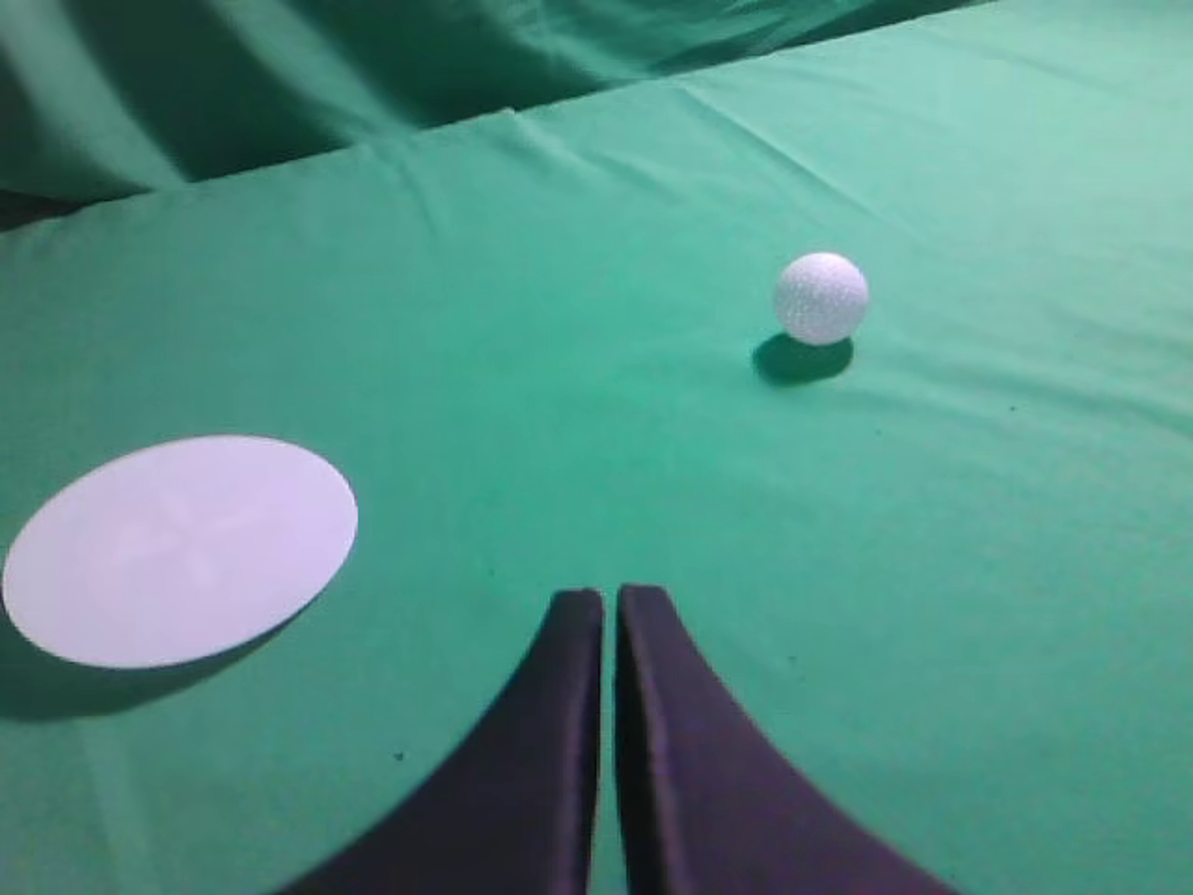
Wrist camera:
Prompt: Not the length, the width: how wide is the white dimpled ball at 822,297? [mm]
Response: Close to 39 millimeters.

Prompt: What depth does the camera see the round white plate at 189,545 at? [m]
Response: 0.339 meters, roughly.

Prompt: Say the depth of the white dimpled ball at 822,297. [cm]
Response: The camera is 38.3 centimeters from the white dimpled ball at 822,297.

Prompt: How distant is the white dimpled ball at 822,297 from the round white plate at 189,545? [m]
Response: Roughly 0.266 meters in a straight line.

